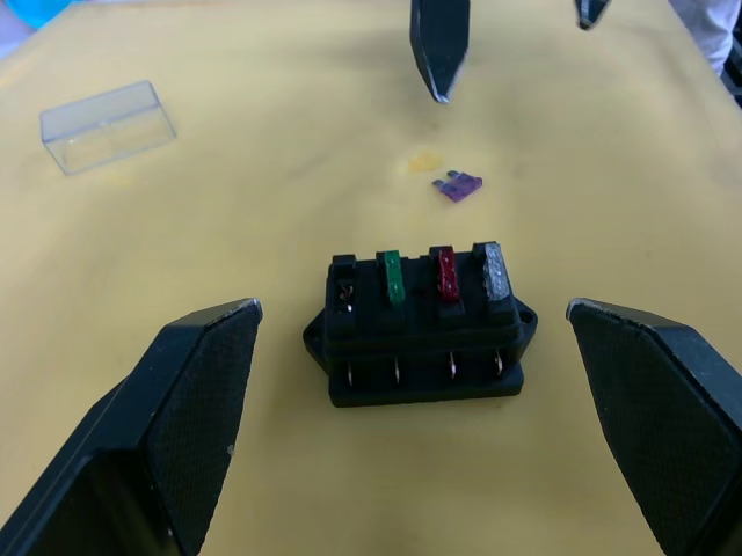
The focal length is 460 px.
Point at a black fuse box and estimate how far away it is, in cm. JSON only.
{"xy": [424, 319], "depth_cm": 14.0}
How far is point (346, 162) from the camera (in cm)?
23.7
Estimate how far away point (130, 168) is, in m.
0.25
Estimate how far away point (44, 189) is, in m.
0.24
